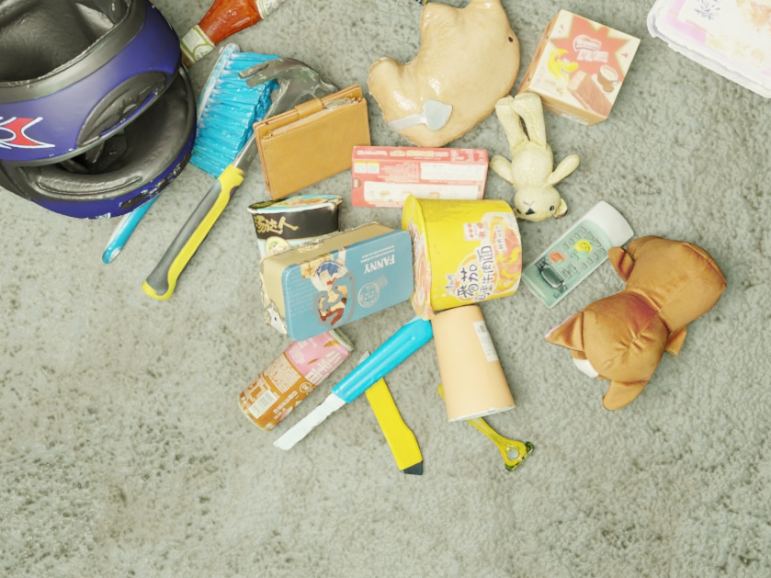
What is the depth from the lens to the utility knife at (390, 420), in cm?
101.8
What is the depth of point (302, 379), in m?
0.97
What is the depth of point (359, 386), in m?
0.99
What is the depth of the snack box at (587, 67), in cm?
94.9
